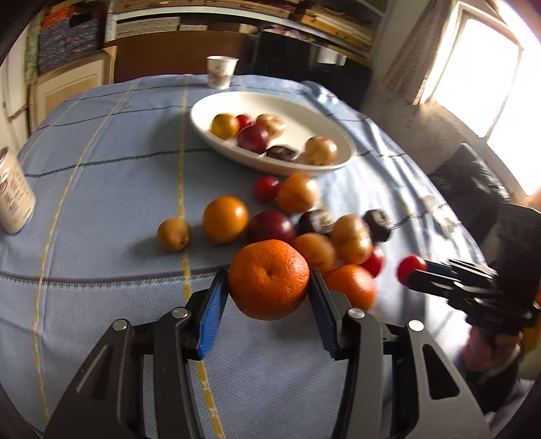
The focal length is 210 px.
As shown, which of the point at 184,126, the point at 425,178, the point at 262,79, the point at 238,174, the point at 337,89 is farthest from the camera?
the point at 337,89

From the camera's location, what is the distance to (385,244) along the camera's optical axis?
0.750 feet

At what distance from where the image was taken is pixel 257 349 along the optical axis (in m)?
0.13

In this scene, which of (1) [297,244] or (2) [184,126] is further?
(2) [184,126]

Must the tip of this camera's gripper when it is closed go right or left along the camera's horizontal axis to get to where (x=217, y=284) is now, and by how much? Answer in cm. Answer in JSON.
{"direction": "left", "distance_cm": 2.7}

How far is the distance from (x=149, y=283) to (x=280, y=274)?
10.5cm

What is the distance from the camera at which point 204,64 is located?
933mm

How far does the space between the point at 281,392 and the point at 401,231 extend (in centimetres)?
25.6

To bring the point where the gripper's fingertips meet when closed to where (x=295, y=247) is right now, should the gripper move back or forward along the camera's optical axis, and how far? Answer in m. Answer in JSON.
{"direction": "forward", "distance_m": 0.035}

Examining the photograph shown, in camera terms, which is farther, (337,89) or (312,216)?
(337,89)

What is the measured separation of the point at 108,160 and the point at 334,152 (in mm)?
300

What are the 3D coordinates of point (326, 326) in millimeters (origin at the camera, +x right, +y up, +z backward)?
(27, -47, -83)

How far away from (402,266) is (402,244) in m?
0.10

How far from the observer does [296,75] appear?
110.5 centimetres

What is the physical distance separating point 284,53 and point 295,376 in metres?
1.43

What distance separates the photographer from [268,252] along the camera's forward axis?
115 millimetres

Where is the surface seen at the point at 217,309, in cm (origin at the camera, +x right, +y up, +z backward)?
(-2.6, -4.4, -9.7)

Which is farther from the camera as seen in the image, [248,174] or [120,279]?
[248,174]

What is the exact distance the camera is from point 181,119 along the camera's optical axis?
29.4 cm

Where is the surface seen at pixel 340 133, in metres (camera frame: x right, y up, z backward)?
(0.130, 0.158, -0.329)

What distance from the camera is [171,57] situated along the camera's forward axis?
0.82 metres

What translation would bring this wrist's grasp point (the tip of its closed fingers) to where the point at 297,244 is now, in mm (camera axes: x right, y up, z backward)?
(24, 18, -34)

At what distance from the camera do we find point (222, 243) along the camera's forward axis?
16.7 centimetres

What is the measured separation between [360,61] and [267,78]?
1.25 meters

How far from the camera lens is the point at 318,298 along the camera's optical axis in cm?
10.0

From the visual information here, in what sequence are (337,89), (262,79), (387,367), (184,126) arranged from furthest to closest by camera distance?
(337,89)
(262,79)
(184,126)
(387,367)

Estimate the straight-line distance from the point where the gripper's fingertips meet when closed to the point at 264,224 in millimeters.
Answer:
48
